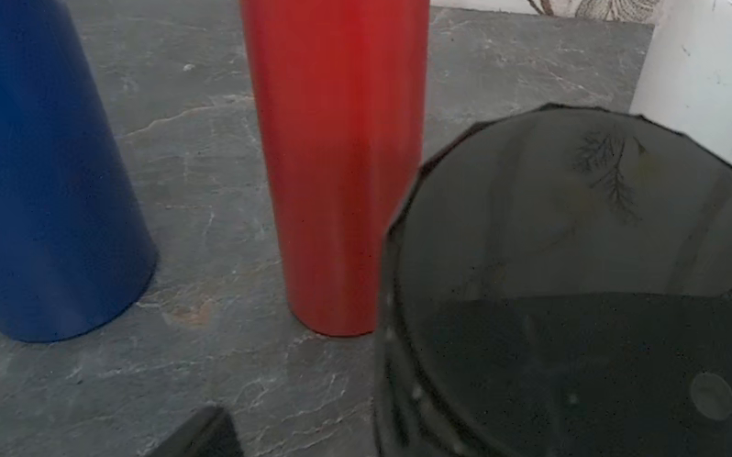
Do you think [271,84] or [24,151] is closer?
[271,84]

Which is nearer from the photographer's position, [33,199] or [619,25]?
[33,199]

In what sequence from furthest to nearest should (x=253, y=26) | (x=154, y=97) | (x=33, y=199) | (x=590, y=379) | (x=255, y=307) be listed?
(x=154, y=97) > (x=255, y=307) > (x=33, y=199) > (x=253, y=26) > (x=590, y=379)

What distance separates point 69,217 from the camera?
29.3cm

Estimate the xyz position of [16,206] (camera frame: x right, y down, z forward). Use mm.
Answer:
(-119, -12, 277)

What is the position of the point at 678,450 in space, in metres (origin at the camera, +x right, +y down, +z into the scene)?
(0.034, 0.023, 0.066)

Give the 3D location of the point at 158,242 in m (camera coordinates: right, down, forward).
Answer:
(-0.096, 0.002, 0.365)

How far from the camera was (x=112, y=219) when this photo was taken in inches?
12.17

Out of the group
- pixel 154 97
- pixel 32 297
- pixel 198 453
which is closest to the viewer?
pixel 198 453

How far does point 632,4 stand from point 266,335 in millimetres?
401

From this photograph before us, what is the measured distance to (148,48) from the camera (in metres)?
0.458

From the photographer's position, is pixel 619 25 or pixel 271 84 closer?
pixel 271 84

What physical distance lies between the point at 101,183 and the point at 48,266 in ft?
0.115

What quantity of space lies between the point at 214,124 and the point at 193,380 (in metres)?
0.154

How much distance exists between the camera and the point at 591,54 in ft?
1.506

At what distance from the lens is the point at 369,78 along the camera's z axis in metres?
0.208

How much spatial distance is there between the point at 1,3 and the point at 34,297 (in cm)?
12.7

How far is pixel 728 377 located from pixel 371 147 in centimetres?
17.1

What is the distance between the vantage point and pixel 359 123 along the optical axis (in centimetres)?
22.2

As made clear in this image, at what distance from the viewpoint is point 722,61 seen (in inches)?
7.15

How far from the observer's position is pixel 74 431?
312 mm

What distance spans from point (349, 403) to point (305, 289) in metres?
0.051

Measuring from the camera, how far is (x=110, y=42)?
46.3 centimetres
